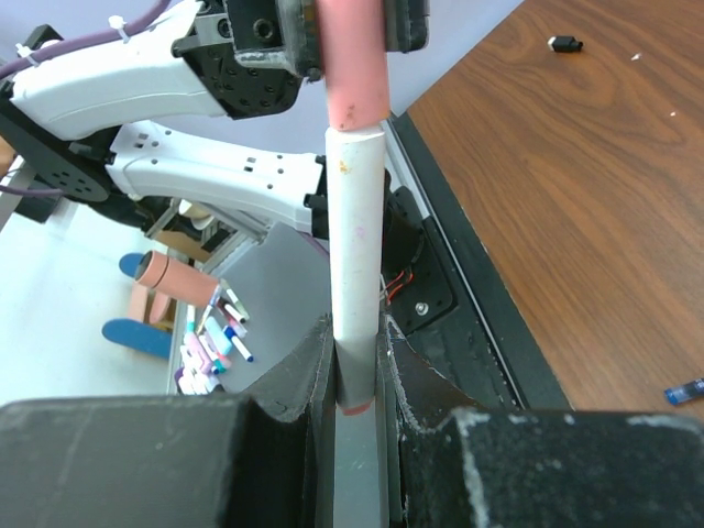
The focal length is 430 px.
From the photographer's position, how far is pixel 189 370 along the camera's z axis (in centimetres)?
71.5

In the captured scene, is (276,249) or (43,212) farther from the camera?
(43,212)

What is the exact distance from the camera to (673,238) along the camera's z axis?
1.057ft

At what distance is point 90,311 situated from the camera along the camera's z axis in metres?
2.332

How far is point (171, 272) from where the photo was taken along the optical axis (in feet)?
2.434

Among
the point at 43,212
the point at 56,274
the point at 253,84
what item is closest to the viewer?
the point at 253,84

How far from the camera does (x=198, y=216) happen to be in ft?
3.603

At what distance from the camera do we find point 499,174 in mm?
469

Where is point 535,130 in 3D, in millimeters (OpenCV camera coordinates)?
(187, -150, 461)

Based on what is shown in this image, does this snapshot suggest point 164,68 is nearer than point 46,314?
Yes

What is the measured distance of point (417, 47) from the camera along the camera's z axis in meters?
0.077

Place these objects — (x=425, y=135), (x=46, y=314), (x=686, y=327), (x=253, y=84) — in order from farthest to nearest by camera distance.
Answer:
(x=46, y=314) → (x=425, y=135) → (x=686, y=327) → (x=253, y=84)

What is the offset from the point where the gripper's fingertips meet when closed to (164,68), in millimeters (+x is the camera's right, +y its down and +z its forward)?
(-124, -147, 124)

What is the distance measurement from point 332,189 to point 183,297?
74.8cm

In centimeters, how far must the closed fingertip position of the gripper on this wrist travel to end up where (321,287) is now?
45.1

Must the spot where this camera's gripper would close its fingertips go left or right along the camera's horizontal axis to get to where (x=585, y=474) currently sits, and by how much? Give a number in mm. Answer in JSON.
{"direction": "right", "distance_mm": 18}

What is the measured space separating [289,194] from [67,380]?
218.4 centimetres

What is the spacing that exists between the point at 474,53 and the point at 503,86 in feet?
0.341

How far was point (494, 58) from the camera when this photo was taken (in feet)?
1.835

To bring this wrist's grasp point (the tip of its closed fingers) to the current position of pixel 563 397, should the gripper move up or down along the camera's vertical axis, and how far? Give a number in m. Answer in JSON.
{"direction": "down", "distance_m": 0.079}

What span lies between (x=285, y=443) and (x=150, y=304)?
103.05 inches

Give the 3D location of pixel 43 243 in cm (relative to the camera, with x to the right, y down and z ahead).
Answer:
(-178.1, -15.2, 239.8)

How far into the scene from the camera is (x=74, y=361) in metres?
2.101

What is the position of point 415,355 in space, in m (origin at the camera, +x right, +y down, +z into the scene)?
(0.013, 0.021, 0.106)

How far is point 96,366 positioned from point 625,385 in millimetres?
2440

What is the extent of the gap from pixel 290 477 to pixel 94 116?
0.371 metres
